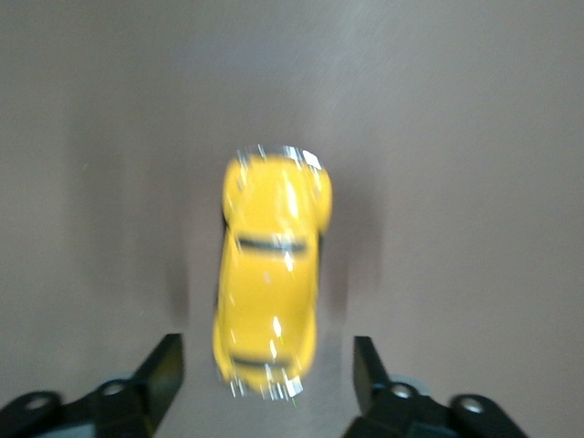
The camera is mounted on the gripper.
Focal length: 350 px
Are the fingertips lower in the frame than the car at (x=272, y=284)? Yes.
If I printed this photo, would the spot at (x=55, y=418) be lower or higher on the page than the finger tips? The spot at (x=55, y=418) is lower in the photo.
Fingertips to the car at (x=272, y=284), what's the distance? My estimate: 46 mm.
